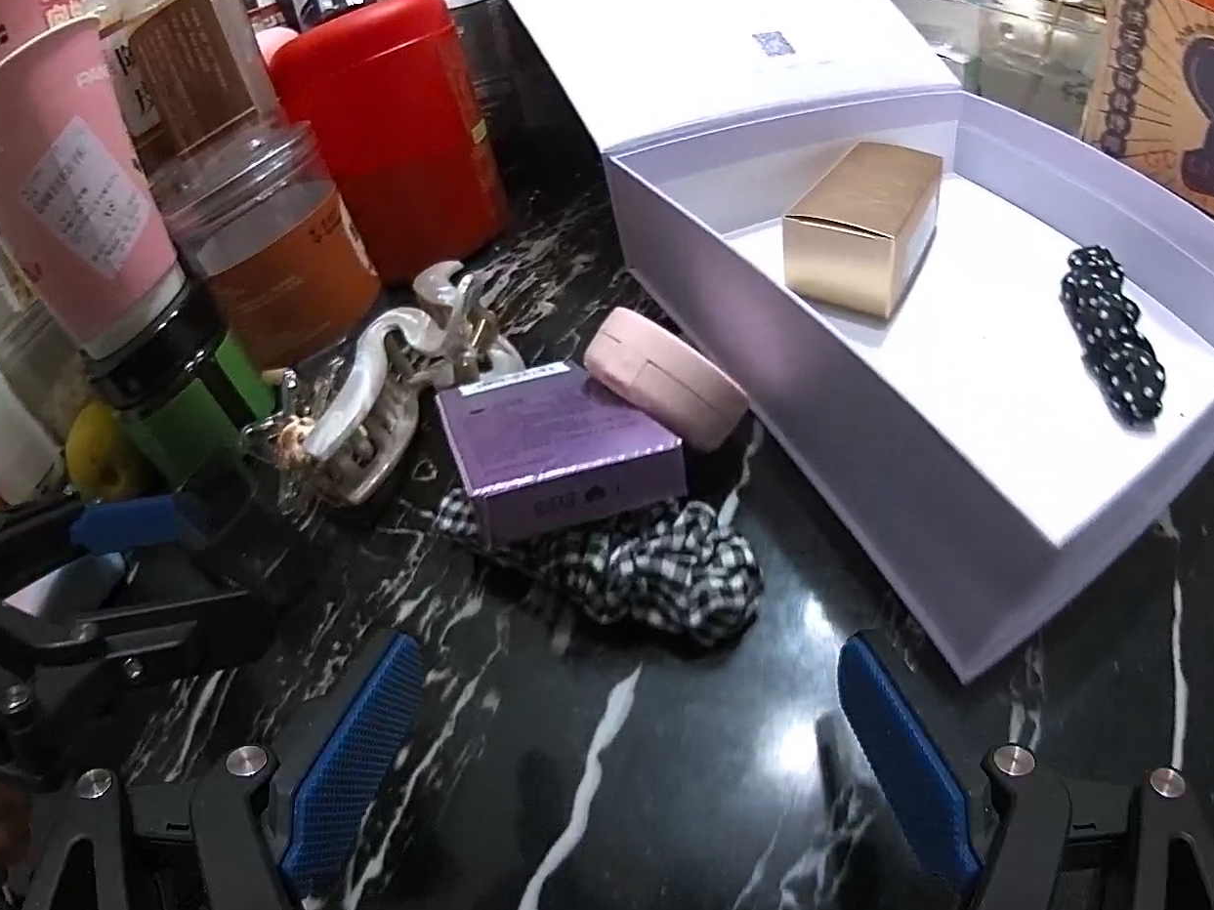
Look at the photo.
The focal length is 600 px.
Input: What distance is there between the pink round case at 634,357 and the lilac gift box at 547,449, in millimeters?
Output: 38 millimeters or so.
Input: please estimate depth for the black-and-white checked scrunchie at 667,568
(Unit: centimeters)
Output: The black-and-white checked scrunchie at 667,568 sits about 14 centimeters away.
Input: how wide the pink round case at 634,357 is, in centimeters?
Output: 2 centimeters wide.
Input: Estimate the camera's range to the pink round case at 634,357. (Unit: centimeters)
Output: 16 centimeters or so.
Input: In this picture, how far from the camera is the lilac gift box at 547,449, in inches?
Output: I'd say 5 inches.
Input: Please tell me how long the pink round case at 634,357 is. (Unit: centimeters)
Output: Probably 5 centimeters.
